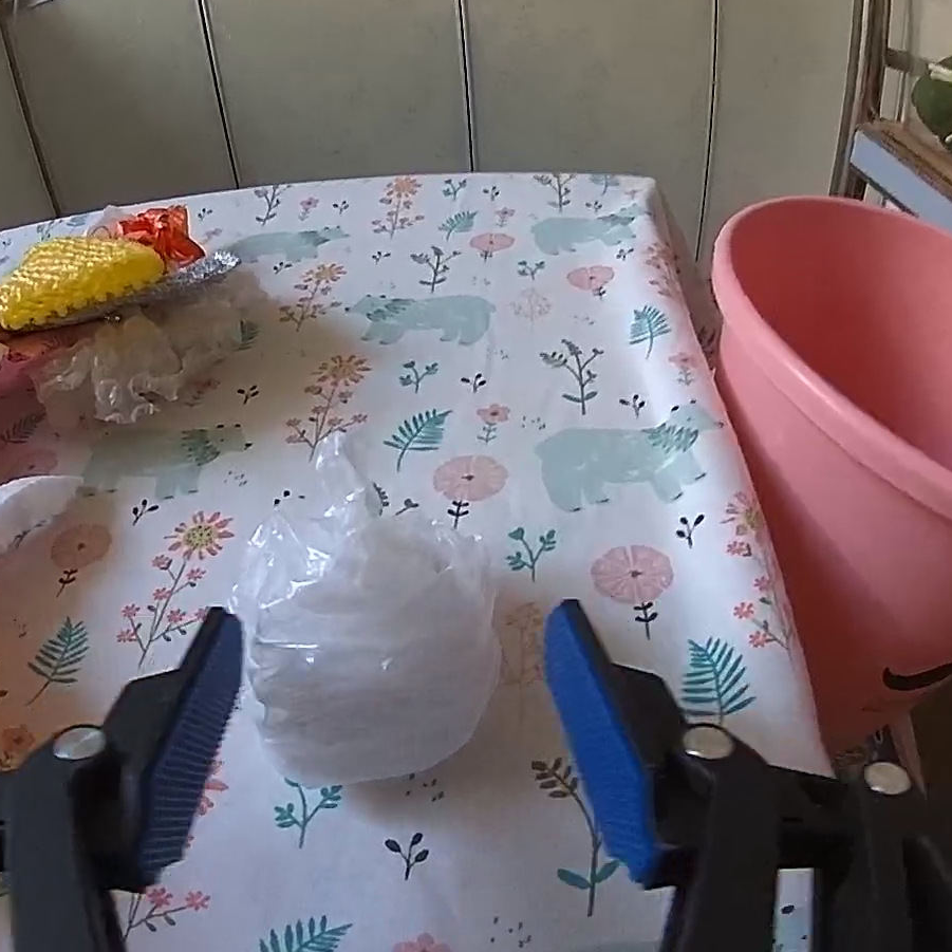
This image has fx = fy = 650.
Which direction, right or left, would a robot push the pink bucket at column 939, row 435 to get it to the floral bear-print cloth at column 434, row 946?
Left
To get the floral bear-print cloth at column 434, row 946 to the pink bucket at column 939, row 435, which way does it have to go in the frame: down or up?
Up
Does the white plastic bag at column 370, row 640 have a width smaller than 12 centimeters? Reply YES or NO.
YES
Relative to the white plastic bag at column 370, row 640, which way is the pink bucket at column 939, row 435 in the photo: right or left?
Right
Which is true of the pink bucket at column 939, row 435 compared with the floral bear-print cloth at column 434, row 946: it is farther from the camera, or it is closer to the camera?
Farther
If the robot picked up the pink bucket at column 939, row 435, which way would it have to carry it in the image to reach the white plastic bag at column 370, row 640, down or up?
Down
